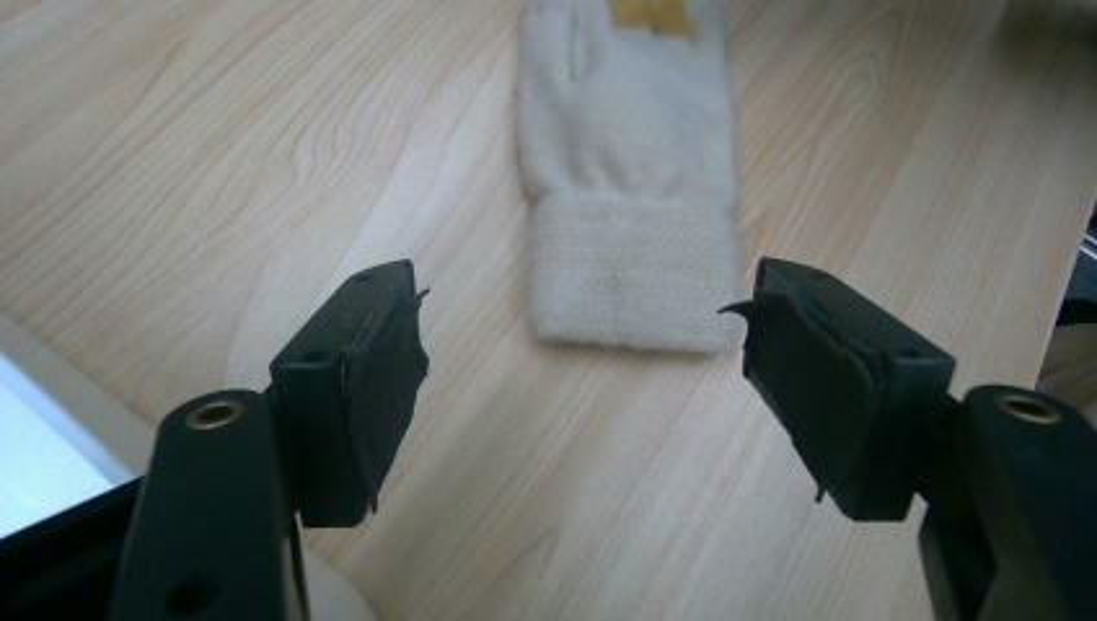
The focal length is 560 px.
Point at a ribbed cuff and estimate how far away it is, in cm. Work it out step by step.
Pixel: (635, 272)
Opposite edges: (531, 267), (735, 277)
Apparent size = sqrt((735 - 531)**2 + (277 - 267)**2) = 204 px
Real size ~ 7.3 cm
Distance = focal length * real size / apparent size = 560 * 7.3 / 204 = 20.0 cm
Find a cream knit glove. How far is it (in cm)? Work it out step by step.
Pixel: (627, 135)
Opposite edges: (527, 178), (734, 172)
Apparent size = sqrt((734 - 527)**2 + (178 - 172)**2) = 207 px
Real size ~ 8.0 cm
Distance = focal length * real size / apparent size = 560 * 8.0 / 207 = 21.6 cm
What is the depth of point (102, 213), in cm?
19.5
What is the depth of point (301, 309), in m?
0.192
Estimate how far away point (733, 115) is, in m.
0.231
